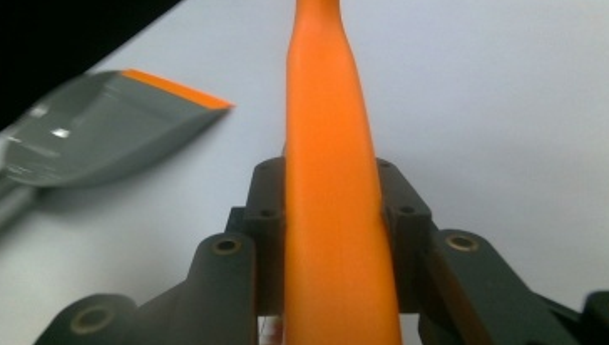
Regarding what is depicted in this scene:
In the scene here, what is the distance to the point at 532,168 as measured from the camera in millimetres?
185

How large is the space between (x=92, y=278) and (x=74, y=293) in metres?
0.01

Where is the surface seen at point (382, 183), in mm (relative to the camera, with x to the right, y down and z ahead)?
(19, 3, 91)

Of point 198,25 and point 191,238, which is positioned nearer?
point 191,238

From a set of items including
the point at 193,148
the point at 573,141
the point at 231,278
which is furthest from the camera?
the point at 193,148

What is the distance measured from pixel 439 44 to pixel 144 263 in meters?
0.25

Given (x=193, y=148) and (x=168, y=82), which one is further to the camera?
(x=168, y=82)

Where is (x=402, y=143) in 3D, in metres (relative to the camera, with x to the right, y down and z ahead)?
(0.058, -0.017, 0.218)

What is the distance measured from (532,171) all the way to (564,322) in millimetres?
142

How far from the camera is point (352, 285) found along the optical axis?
7.1 cm

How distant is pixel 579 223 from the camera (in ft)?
0.53

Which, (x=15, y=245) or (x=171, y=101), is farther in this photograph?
(x=171, y=101)

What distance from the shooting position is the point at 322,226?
7.8 centimetres

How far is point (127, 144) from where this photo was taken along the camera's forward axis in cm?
29.7

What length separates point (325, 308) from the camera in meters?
0.07

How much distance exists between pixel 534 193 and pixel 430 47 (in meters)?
0.14

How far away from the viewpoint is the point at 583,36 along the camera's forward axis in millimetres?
234

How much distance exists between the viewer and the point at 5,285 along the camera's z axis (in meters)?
0.23

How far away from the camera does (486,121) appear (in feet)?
0.70

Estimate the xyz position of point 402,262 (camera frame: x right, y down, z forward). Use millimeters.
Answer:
(21, 19, 79)

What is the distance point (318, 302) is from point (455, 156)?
159 mm

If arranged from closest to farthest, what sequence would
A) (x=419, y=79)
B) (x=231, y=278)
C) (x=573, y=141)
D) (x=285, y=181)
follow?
(x=231, y=278), (x=285, y=181), (x=573, y=141), (x=419, y=79)

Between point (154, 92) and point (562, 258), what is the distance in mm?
322
